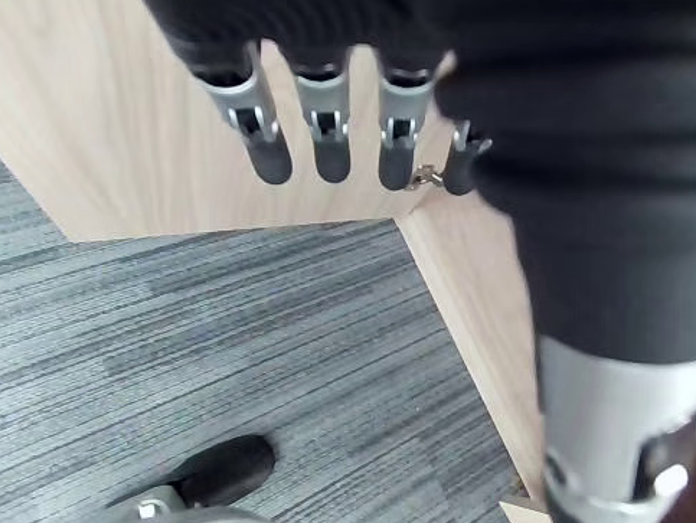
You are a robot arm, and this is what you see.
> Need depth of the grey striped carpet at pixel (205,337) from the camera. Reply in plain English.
Judging by eye, the grey striped carpet at pixel (205,337) is 56.0 cm from the camera.
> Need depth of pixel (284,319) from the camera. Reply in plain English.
Judging by eye, pixel (284,319) is 59.0 cm from the camera.
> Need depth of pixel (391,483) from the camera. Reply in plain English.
Judging by eye, pixel (391,483) is 55.1 cm from the camera.
